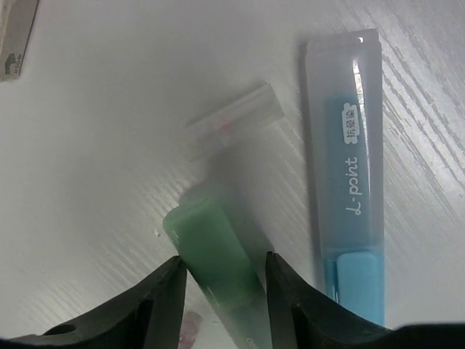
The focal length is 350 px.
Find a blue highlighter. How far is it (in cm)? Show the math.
Position in the image: (343, 64)
Edges: (315, 179), (381, 177)
Size in pixels = sqrt((381 - 315)^2 + (179 - 177)^2) = 66 px
Actual size ≈ 2.2 cm
Distance = focal length * actual size / size in pixels = 350 * 2.2 / 66 = 11.7 cm
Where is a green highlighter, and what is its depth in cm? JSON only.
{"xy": [201, 233], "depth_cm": 12.8}
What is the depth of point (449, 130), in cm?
11.9
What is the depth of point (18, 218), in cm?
15.5
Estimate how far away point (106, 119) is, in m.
0.133
